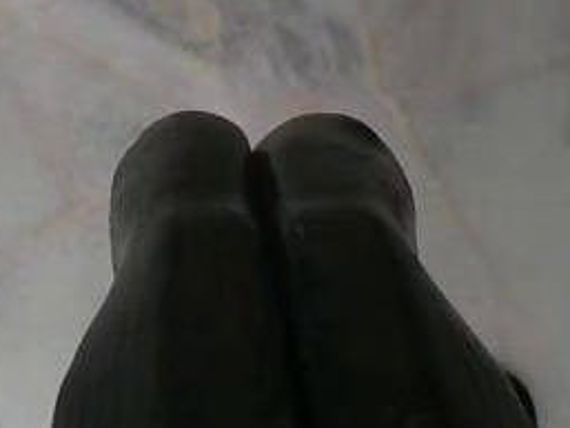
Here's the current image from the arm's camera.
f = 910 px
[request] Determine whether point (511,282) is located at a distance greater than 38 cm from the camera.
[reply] yes
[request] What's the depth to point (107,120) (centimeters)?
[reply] approximately 68.8 cm
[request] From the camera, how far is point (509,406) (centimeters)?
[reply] approximately 7.1 cm
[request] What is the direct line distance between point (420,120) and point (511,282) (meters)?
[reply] approximately 0.129 m
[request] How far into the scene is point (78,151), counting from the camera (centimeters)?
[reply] approximately 68.7 cm
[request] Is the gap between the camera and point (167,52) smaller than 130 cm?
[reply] yes
